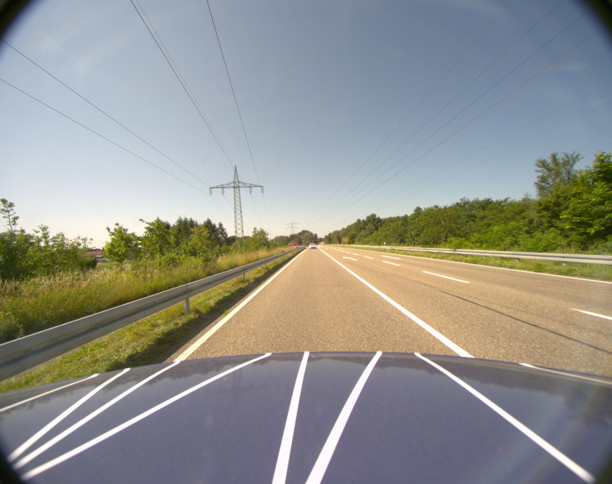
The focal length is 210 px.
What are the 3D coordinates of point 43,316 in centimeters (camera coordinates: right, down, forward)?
(-601, 164, 490)

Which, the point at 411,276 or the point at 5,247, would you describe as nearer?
the point at 411,276

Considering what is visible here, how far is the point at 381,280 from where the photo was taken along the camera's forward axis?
908 cm

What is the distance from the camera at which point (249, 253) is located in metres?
23.2

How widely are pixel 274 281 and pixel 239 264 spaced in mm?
9315

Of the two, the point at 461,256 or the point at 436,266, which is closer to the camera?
the point at 436,266

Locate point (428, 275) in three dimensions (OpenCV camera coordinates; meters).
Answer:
(5.60, 1.42, 9.90)

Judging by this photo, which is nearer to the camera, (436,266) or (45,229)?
(436,266)

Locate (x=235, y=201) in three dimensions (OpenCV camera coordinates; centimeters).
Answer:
(-2005, -1197, 5985)

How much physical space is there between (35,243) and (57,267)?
1.95 m

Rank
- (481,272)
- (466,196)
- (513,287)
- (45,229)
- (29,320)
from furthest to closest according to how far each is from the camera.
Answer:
(466,196) → (45,229) → (481,272) → (513,287) → (29,320)

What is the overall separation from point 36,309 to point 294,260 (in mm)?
16710

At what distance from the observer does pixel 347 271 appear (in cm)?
1237

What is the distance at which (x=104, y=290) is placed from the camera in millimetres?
7304

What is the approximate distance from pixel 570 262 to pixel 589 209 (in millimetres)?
8408

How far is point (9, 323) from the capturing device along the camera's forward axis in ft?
14.6

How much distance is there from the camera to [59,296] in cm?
545

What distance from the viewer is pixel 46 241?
13.6 metres

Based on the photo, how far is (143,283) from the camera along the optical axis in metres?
8.31

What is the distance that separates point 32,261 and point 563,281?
25700 mm

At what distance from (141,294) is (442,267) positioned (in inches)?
565

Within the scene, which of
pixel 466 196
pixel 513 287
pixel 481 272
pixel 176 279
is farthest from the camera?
pixel 466 196

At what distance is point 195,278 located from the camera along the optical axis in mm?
11100
